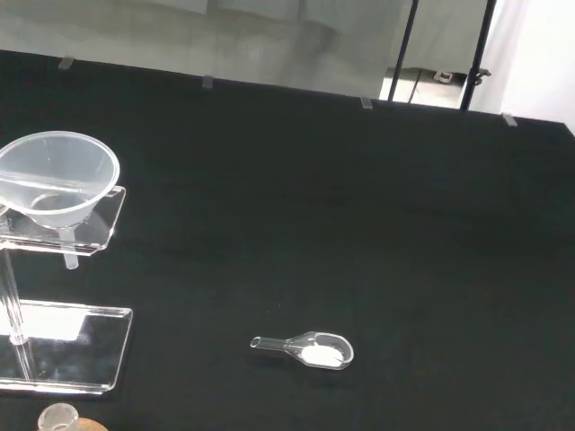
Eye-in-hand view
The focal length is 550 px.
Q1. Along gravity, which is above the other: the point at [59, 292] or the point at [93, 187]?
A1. point at [93, 187]

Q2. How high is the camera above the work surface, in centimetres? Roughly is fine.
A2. 48

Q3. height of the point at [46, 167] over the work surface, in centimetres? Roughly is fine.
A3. 20

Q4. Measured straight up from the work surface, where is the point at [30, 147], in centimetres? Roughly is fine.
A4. 21

